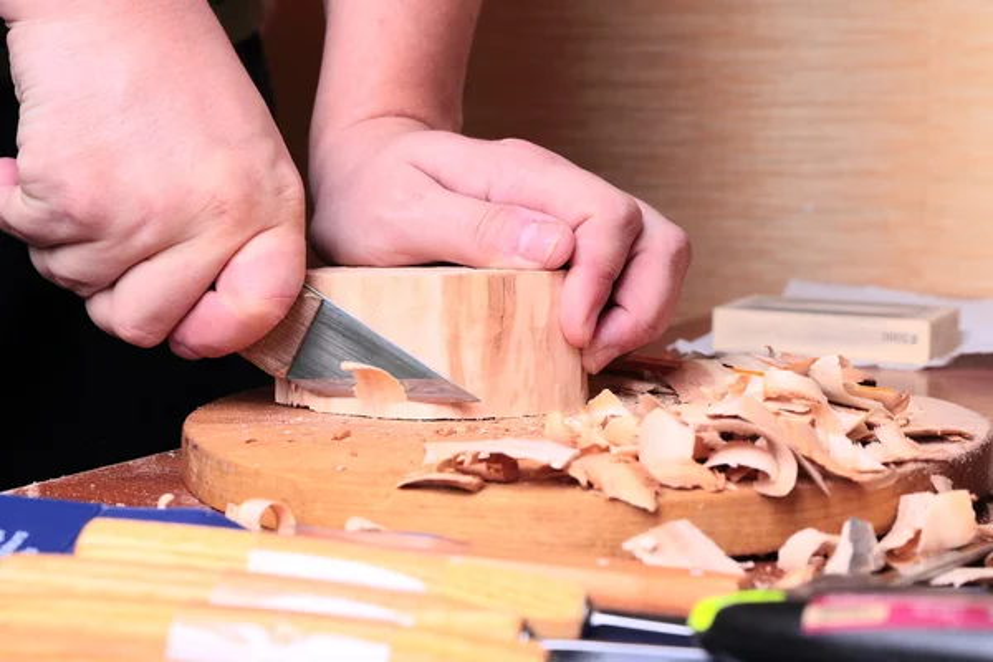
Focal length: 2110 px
the carving knife located at (336, 345) depth estimate (m) = 0.67
proximity winner the carved wood block located at (460, 336) vs the point at (927, 75) = carved wood block located at (460, 336)
Distance (the white cardboard box located at (838, 328), the carved wood block located at (460, 336)) (m) = 0.30
additional distance the white cardboard box located at (838, 328) beyond the hand tool in foreground located at (363, 568) (m) = 0.43
depth at the point at (737, 244) (m) = 1.12
the point at (580, 129) depth (from camera) (m) = 1.14
